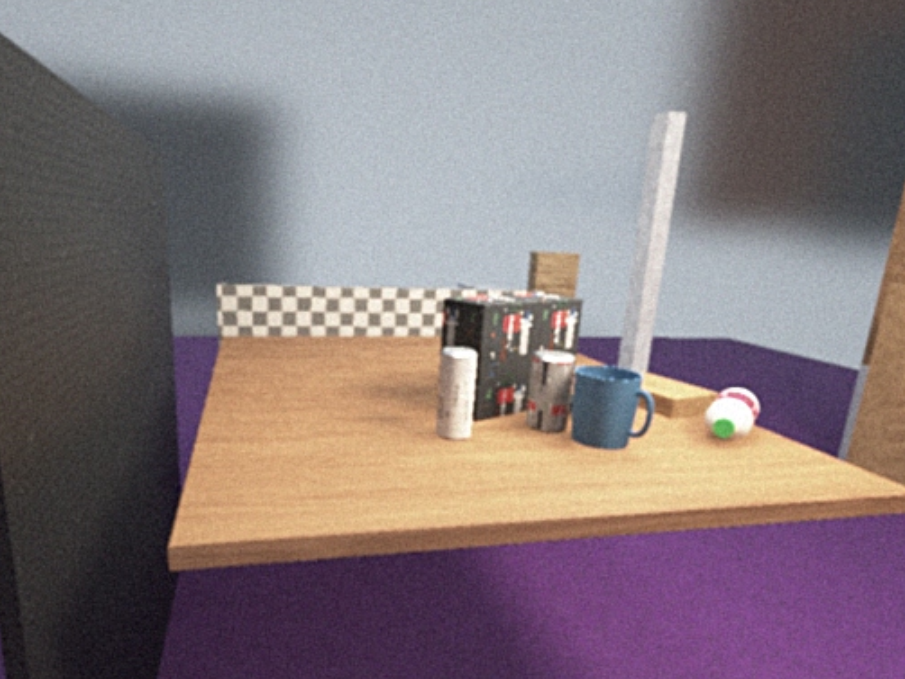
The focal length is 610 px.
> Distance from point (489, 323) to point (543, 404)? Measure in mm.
154 mm
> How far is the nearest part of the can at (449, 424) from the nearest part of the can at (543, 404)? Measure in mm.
111 mm
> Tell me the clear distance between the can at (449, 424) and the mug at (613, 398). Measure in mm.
153 mm
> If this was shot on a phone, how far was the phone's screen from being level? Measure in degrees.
80 degrees
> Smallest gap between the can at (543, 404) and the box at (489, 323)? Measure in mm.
45 mm
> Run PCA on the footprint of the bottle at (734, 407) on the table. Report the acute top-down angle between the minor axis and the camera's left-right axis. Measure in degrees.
29 degrees
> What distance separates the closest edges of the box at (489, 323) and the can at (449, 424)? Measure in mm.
57 mm
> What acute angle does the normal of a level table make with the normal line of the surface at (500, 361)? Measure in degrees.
90 degrees
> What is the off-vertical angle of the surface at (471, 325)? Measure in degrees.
0 degrees
